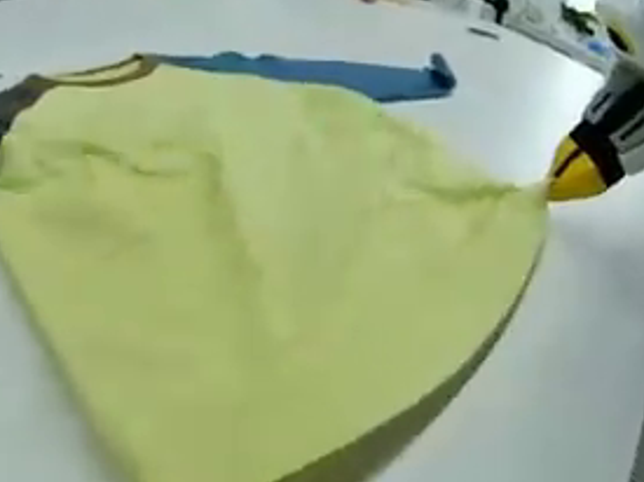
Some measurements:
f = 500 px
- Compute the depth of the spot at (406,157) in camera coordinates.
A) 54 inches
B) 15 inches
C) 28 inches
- B
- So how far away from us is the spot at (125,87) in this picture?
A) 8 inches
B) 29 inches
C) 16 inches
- C
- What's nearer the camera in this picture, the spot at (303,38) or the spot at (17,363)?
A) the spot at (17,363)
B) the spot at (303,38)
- A
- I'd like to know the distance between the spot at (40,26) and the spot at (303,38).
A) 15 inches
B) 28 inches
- A
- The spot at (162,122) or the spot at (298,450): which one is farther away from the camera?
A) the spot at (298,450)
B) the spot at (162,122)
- B
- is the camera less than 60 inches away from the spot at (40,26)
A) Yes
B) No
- A
